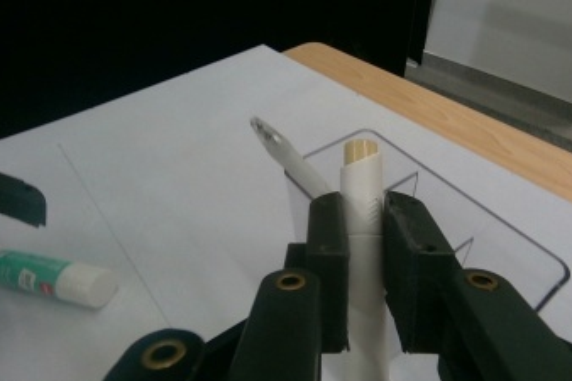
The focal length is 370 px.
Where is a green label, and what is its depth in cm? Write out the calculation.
Pixel: (26, 271)
Endpoints: (24, 289), (31, 254)
Span in the image = sqrt((31 - 24)^2 + (289 - 254)^2) = 36 px
Real span: about 2.4 cm
Depth = focal length * real span / span in the image = 370 * 2.4 / 36 = 24.7 cm
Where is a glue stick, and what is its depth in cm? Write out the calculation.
Pixel: (77, 283)
Endpoints: (40, 293), (48, 257)
Span in the image = sqrt((48 - 40)^2 + (293 - 257)^2) = 37 px
Real span: about 2.4 cm
Depth = focal length * real span / span in the image = 370 * 2.4 / 37 = 24.0 cm
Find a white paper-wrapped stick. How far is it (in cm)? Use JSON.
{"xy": [364, 283], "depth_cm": 8.9}
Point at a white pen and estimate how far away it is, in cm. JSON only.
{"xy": [300, 171], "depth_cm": 18.7}
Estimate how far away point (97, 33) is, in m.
0.726
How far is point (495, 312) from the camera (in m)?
0.060
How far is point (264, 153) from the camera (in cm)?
36.6
